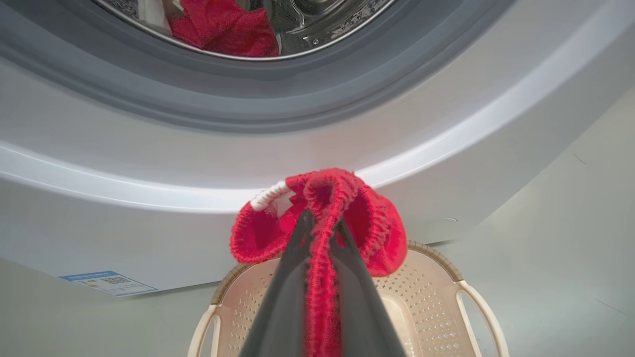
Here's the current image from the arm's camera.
Operator: What's the camera depth reading for the spot at (132, 313)?
Robot: About 34.8 centimeters
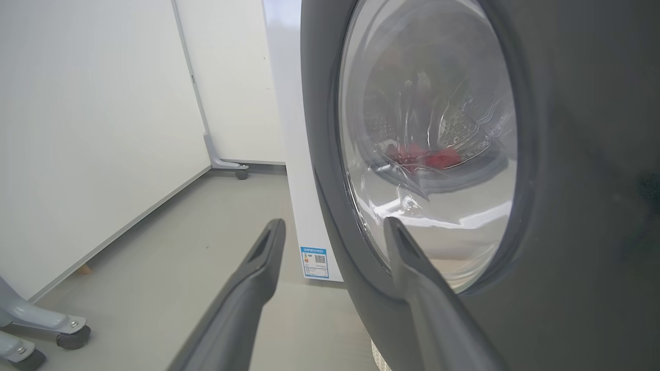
Operator: What's the camera depth reading for the spot at (118, 340)?
Robot: About 54.0 centimeters
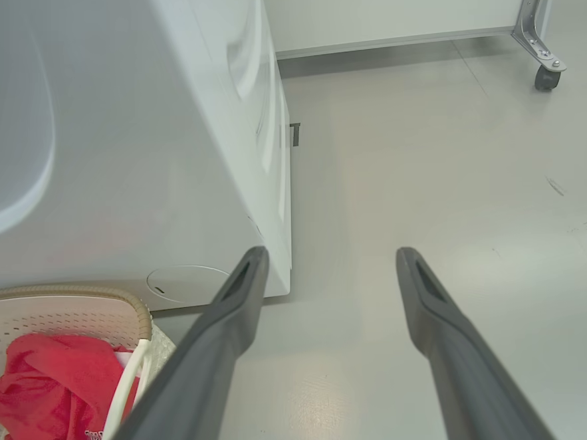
Operator: What's the camera depth reading for the spot at (41, 240)?
Robot: About 31.1 centimeters
